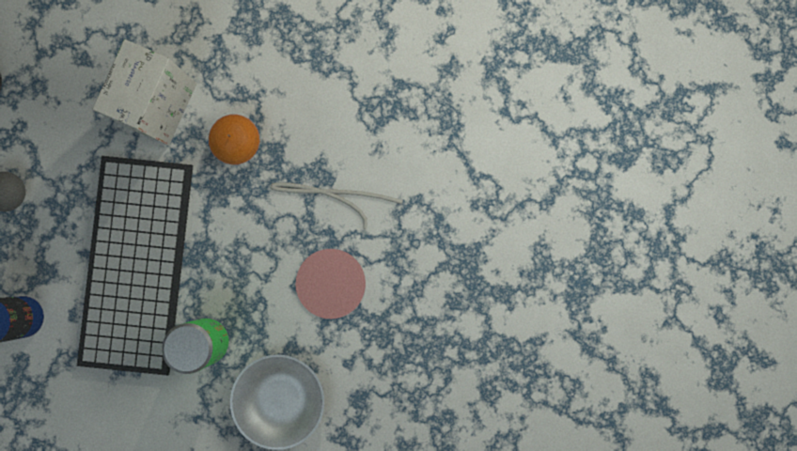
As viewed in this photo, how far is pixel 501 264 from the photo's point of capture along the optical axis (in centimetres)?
131.6

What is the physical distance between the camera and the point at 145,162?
4.294ft

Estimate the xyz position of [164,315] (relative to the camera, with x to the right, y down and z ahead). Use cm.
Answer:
(-33.2, 12.7, 129.9)

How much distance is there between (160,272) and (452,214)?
1.390 feet

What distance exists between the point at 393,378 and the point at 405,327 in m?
0.07

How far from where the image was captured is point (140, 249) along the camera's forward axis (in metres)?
1.30

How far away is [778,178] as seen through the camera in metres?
1.32

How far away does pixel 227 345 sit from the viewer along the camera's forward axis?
1302mm

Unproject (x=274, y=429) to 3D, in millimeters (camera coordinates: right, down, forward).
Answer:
(-175, 289, 1297)

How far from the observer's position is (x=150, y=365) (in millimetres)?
1293

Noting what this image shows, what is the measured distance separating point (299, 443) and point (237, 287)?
0.23 m

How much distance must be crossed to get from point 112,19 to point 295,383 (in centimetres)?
59.0

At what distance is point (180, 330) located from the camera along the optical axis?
1190mm

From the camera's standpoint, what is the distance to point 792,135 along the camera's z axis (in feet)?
4.34

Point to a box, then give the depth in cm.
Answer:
(145, 92), 116.5 cm
